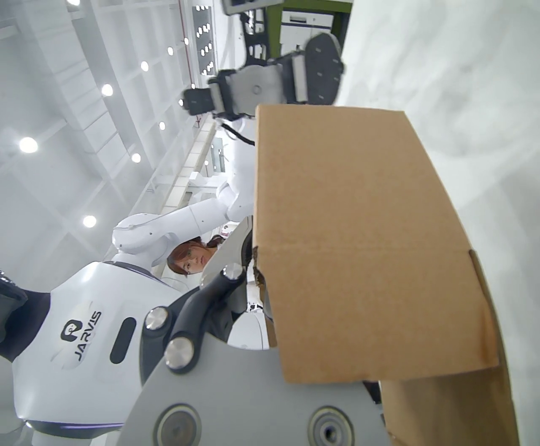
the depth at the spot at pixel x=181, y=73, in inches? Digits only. 220.7
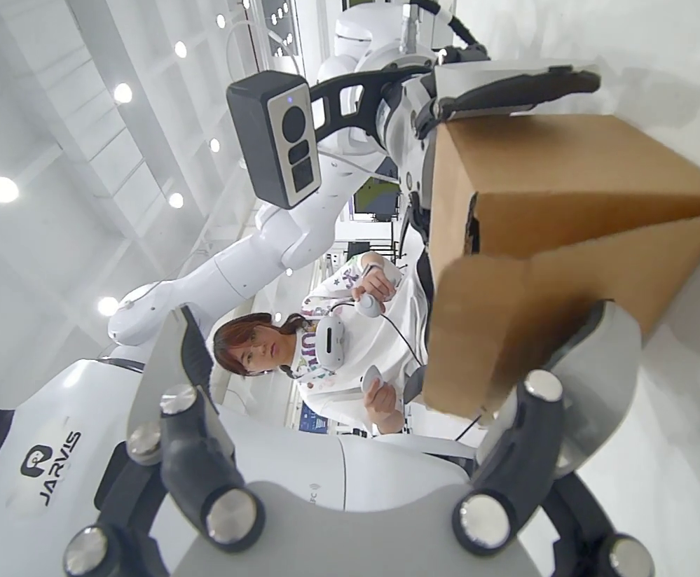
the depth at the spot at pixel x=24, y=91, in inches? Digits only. 133.4
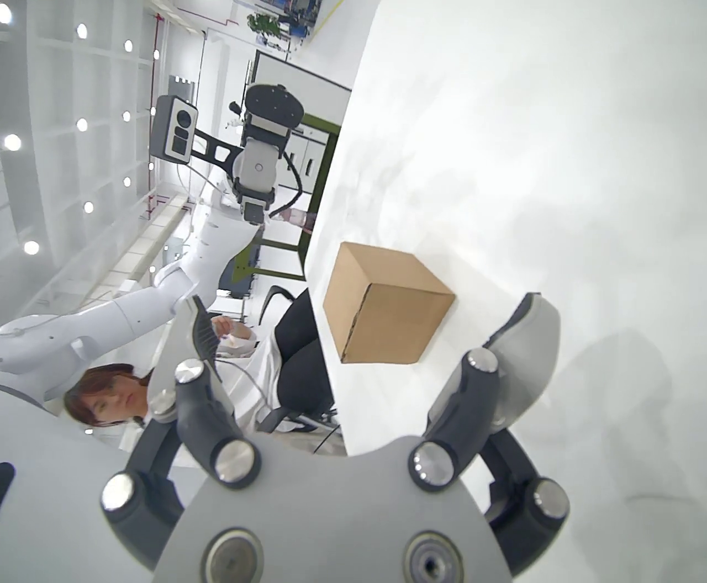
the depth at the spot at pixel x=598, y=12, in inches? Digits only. 5.2
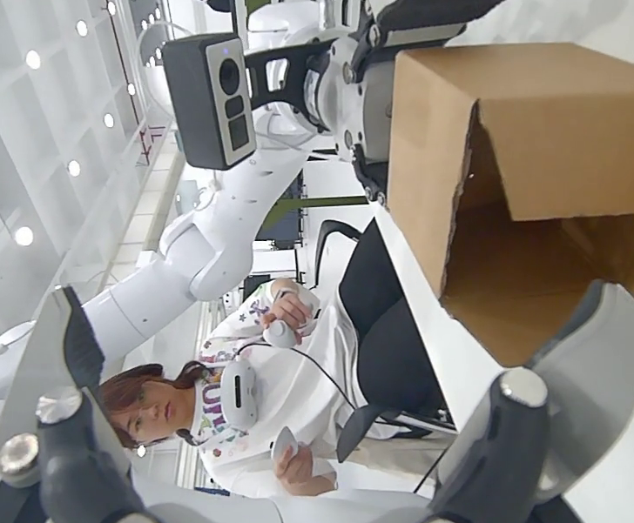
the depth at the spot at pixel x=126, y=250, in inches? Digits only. 235.2
